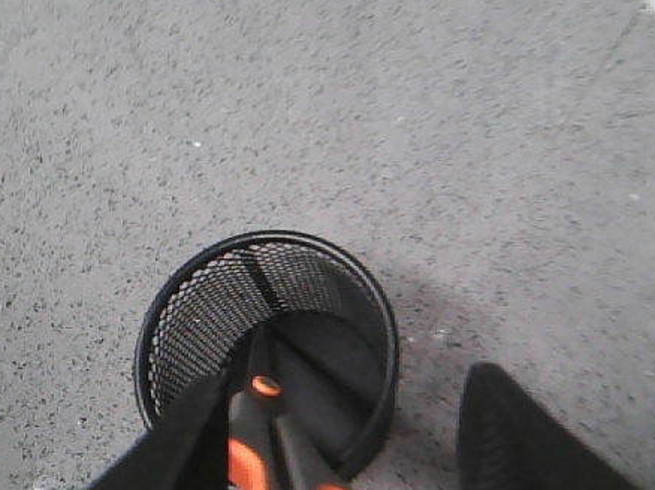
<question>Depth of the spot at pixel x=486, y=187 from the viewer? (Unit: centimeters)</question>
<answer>About 36.0 cm.</answer>
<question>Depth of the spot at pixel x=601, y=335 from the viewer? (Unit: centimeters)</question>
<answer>About 32.9 cm.</answer>
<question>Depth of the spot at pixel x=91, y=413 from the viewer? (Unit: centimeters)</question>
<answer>About 33.6 cm.</answer>
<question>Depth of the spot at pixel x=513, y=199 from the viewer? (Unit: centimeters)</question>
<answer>About 35.6 cm.</answer>
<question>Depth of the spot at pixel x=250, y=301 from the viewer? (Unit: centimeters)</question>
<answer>About 30.4 cm.</answer>
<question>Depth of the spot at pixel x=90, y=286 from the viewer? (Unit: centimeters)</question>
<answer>About 35.9 cm.</answer>
